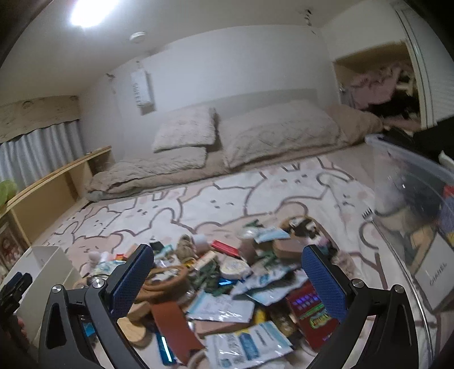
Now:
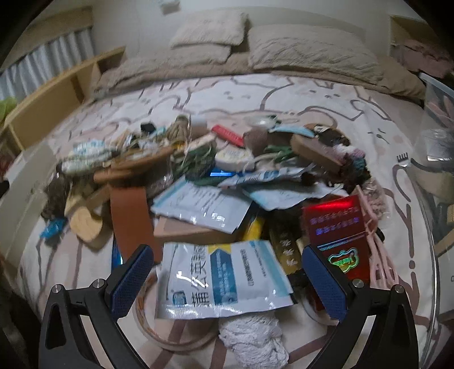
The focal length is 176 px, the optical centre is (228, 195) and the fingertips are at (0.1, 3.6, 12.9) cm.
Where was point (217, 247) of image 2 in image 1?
[240, 331]
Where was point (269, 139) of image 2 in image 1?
[256, 247]
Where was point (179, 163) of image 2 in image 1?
[193, 277]
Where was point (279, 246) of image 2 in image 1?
[278, 321]
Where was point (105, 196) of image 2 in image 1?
[145, 310]
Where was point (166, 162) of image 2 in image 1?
[185, 280]
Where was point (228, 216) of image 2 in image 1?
[242, 312]
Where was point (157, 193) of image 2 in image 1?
[185, 303]
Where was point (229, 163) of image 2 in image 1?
[232, 274]
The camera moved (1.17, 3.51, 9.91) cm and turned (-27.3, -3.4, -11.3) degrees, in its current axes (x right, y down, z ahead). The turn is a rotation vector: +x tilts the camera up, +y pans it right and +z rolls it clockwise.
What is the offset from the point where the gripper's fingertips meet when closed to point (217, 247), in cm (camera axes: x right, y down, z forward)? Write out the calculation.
Match in image 1: (240, 331)
Lens distortion: too large to triangulate
Depth ≈ 13.2 cm
Right of the camera = (x - centre x) × depth / focal length = (217 - 228) × 13.2 / 176 = -0.8 cm
Down from the camera = (y - centre y) × depth / focal length = (247 - 195) × 13.2 / 176 = 3.9 cm
Offset = (right, down, depth) - fingertips = (-0.8, 3.9, 13.2) - (0.1, 3.6, 12.9) = (-0.9, 0.3, 0.3) cm
Would closing now pinch that exact spot? yes
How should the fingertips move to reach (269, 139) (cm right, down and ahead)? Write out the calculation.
Match in image 1: (256, 247)
Lens distortion: too large to triangulate
Depth ≈ 23.9 cm
Right of the camera ≈ 5.8 cm
Down from the camera ≈ -8.0 cm
Offset = (right, down, depth) - fingertips = (5.8, -8.0, 23.9) - (0.1, 3.6, 12.9) = (5.7, -11.6, 11.0) cm
Would closing now pinch that exact spot? no
